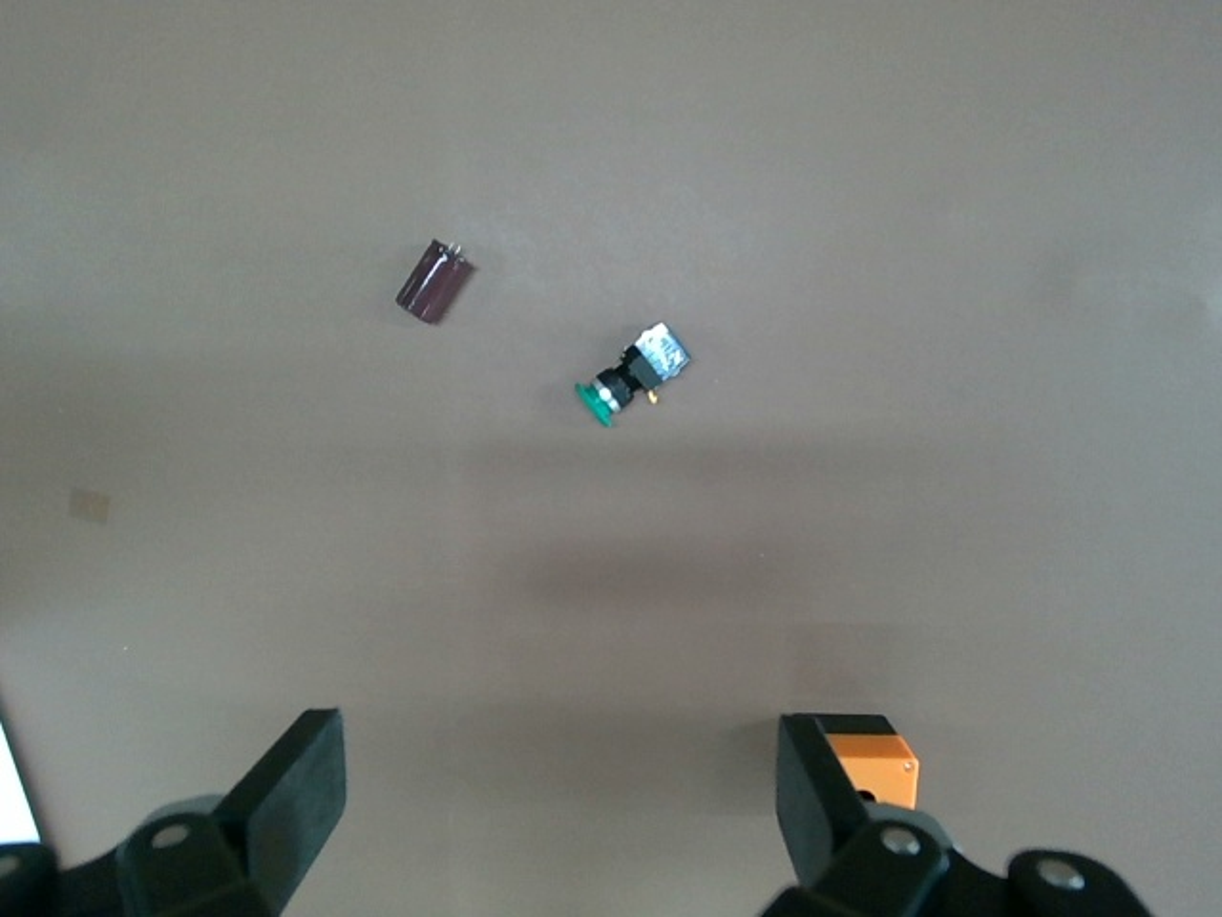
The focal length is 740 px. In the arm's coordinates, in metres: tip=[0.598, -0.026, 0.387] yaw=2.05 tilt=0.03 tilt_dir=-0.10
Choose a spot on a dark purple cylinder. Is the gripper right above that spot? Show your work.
Dark purple cylinder: pixel (443, 268)
Spot straight below the gripper: (603, 469)
Gap right in the picture: about -0.106 m
Gap up in the picture: about 0.144 m
Picture right, in the arm's axes = (cos(yaw), sin(yaw)) = (cos(2.05), sin(2.05)) = (-0.461, 0.887)
Picture up, in the arm's axes = (-sin(yaw), cos(yaw)) = (-0.887, -0.461)
Move = gap right * picture right + gap up * picture up = -0.106 * (-0.461, 0.887) + 0.144 * (-0.887, -0.461) = (-0.079, -0.160) m
New position = tip + move = (0.598, -0.026) + (-0.079, -0.160) = (0.519, -0.186) m
Distance to move = sqrt((-0.079)^2 + (-0.160)^2) = 0.178 m
Lined up (within 0.02 m)? 0.178 >= 0.02, so no
